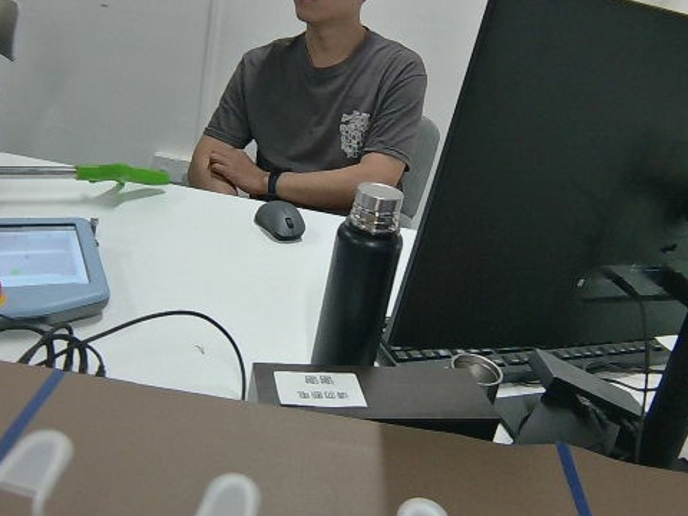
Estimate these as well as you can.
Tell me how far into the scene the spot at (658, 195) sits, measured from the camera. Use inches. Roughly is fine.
23 inches
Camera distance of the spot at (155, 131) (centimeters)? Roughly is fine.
237 centimeters
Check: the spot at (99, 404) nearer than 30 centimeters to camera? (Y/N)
N
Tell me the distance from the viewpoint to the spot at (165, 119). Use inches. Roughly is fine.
93 inches
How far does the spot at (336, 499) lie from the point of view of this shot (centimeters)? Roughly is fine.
45 centimeters
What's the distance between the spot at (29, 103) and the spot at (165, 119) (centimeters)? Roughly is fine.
48 centimeters
